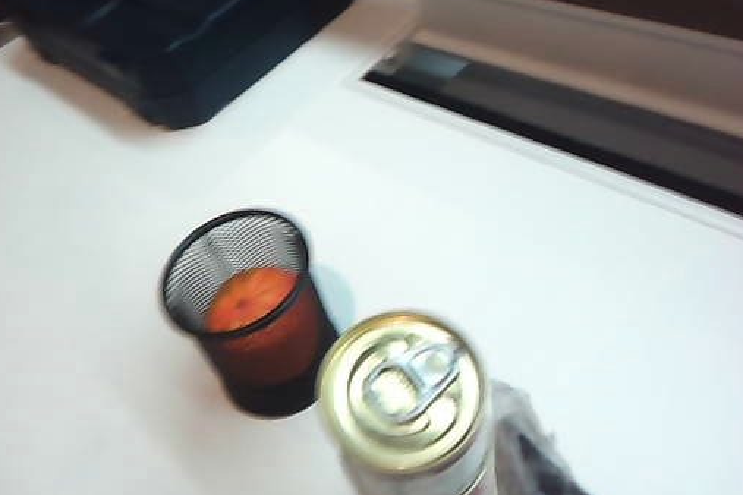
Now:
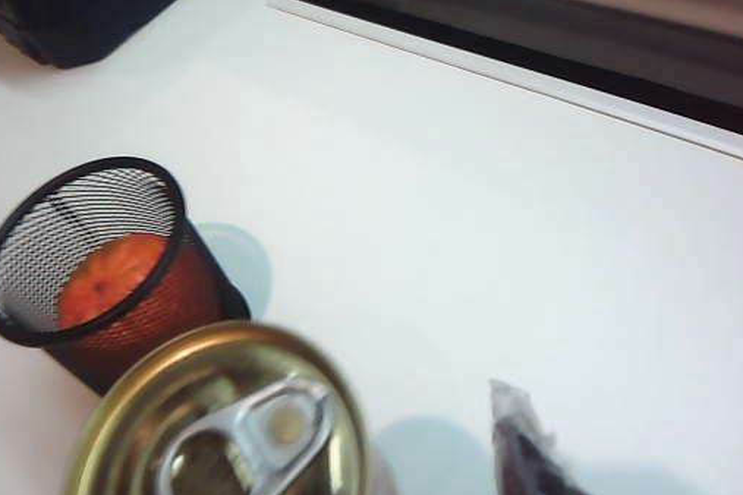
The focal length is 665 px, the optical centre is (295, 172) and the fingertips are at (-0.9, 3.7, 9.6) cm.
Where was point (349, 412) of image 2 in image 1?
[472, 358]
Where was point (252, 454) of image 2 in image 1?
[420, 376]
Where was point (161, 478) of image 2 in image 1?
[369, 388]
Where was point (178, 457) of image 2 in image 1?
[376, 378]
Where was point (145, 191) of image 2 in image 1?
[276, 235]
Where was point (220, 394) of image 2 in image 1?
[397, 348]
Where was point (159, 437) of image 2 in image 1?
[361, 368]
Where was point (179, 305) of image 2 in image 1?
[300, 321]
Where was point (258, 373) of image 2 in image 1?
[418, 338]
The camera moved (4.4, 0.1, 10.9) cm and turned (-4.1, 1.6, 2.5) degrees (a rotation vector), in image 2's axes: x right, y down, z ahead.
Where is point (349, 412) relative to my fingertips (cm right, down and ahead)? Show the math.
Match in image 1: (472, 358)
Lens distortion: small
With the camera's turn undone = (472, 358) rotated by (4.1, -1.6, -2.5) degrees = (456, 299)
Disparity in y = 299 - 412 = -113 px
Pixels from centre = 299 - 172 = 127 px
Depth = (focal length × move down - pixels from centre × move ahead) / disparity = (665 × 0.1 - 127 × 10.9) / (-113) = (66.5 - 1384.3) / (-113) = -1317.8 / (-113) = 11.7 cm
Right of the camera = (x - centre x) × depth / focal length = (349 - 295) × 11.7 / 665 = 1.0 cm
Down from the camera = (y - centre y) × depth / focal length = (412 - 172) × 11.7 / 665 = 4.2 cm
From the fingertips = (right, down, depth) - fingertips = (1.0, 4.2, 11.7) - (-0.9, 3.7, 9.6) = (1.9, 0.5, 2.1) cm
Between the fingers? no
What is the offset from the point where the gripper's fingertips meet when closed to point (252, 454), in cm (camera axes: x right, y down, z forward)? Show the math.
Match in image 1: (420, 376)
Lens distortion: small
With the camera's turn undone = (420, 376) rotated by (4.1, -1.6, -2.5) degrees = (406, 319)
Disparity in x = 406 - 252 = 154 px
Pixels from centre = 406 - 295 = 111 px
Depth = (focal length × move right - pixels from centre × move ahead) / disparity = (665 × 4.4 - 111 × 10.9) / 154 = (2926 - 1209.9) / 154 = 1716.1 / 154 = 11.1 cm
Right of the camera = (x - centre x) × depth / focal length = (252 - 295) × 11.1 / 665 = -0.7 cm
Down from the camera = (y - centre y) × depth / focal length = (454 - 172) × 11.1 / 665 = 4.7 cm
From the fingertips = (right, down, depth) - fingertips = (-0.7, 4.7, 11.1) - (-0.9, 3.7, 9.6) = (0.2, 1.0, 1.5) cm
Between the fingers? maybe
